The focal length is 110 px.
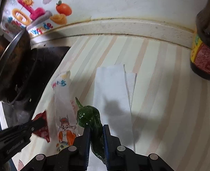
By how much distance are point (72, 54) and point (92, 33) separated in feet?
0.303

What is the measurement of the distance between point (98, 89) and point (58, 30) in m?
0.316

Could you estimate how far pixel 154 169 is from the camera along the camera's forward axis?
1.80 inches

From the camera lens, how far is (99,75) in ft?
0.819

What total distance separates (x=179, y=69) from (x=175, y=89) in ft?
0.172

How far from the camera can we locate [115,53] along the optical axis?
26.7cm

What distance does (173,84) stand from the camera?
0.185 meters

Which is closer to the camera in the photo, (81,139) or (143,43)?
(81,139)

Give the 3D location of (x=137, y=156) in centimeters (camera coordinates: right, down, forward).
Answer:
(2.6, 5.2, 6.4)

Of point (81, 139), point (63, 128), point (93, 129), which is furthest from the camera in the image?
point (63, 128)

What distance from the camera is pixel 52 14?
0.277 meters

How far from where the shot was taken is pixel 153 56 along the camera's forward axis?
0.745 ft

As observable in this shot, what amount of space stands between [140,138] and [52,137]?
20.0 centimetres

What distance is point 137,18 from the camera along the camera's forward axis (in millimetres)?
199

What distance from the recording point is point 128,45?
267 mm

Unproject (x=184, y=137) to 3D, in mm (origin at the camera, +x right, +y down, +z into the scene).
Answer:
(146, 85, 133)

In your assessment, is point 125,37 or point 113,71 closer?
point 113,71
